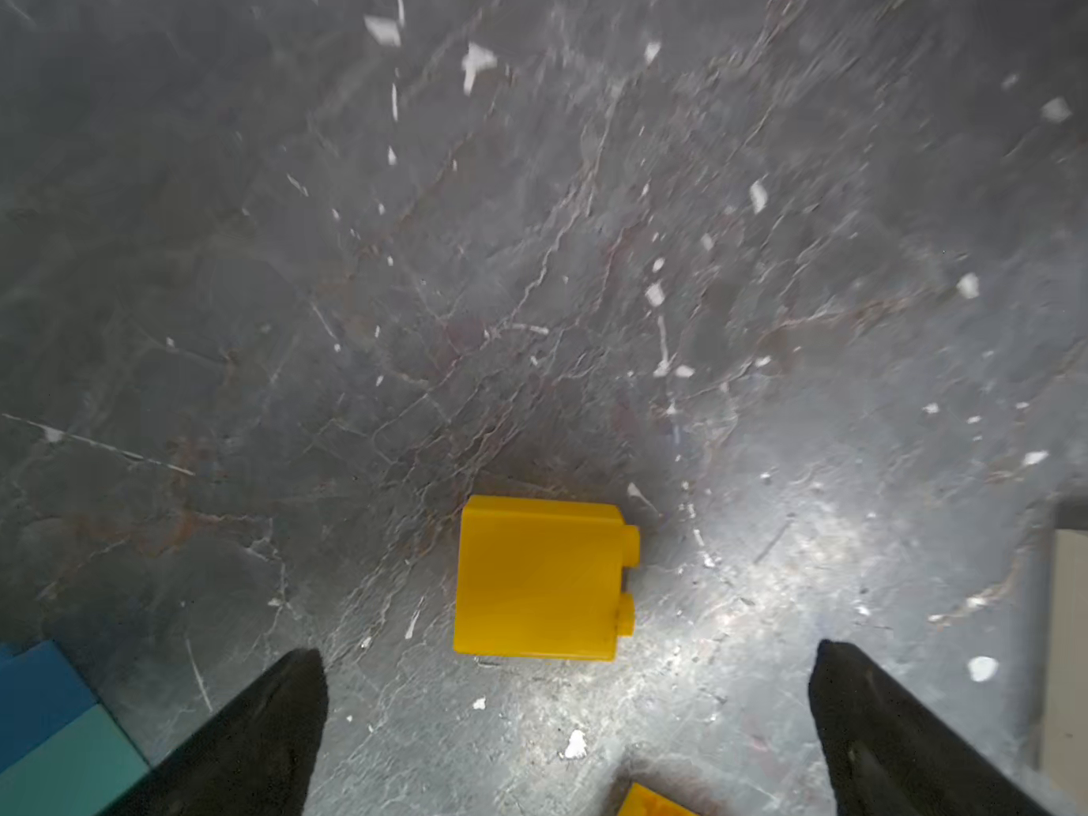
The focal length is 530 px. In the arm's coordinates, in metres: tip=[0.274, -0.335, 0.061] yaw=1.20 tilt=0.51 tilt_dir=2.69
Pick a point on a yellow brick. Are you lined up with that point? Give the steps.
Yellow brick: pixel (543, 579)
Going straight down, the gripper lands at: (564, 625)
Error right in the image ≈ -0.005 m
Error up in the image ≈ 0.010 m
Image right, in the arm's axes = (cos(yaw), sin(yaw)) = (cos(1.20), sin(1.20)) = (0.362, 0.932)
Image up, in the arm's axes = (-sin(yaw), cos(yaw)) = (-0.932, 0.362)
Move = error right × image right + error up × image up = -0.005 × (0.362, 0.932) + 0.010 × (-0.932, 0.362) = (-0.011, -0.001) m
Target = tip + move = (0.274, -0.335) + (-0.011, -0.001) = (0.263, -0.336) m
Distance to move = √((-0.011)² + (-0.001)²) = 0.011 m
Lined up (within 0.02 m)? 0.011 < 0.02, so yes
